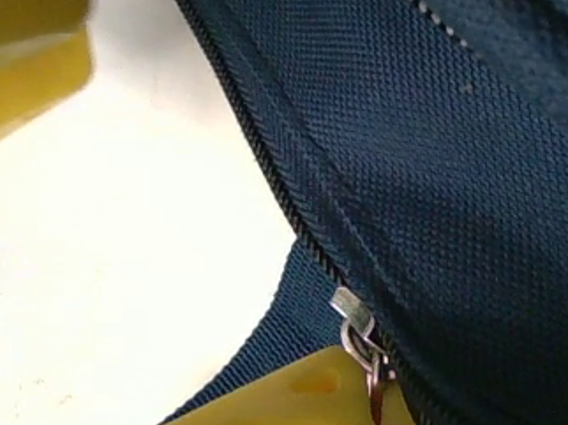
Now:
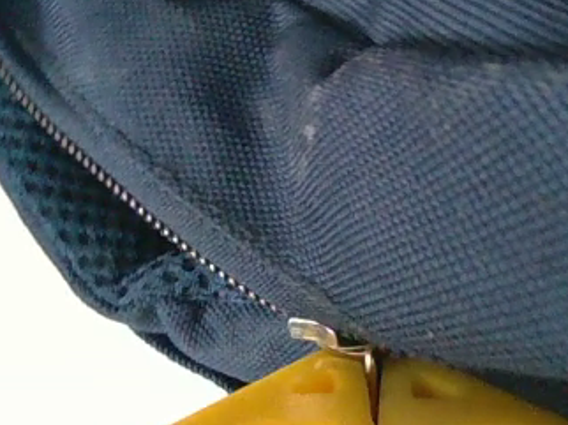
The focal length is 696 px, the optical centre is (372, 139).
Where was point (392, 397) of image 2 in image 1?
moved
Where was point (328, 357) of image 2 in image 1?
moved
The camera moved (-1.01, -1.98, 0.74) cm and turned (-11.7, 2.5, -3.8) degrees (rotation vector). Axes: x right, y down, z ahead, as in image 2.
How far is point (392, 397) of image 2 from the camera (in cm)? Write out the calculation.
In image 1: it moved, so can't triangulate
Depth ≈ 7.6 cm
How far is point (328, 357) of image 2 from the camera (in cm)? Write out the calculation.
In image 1: it moved, so can't triangulate
Depth ≈ 8.8 cm
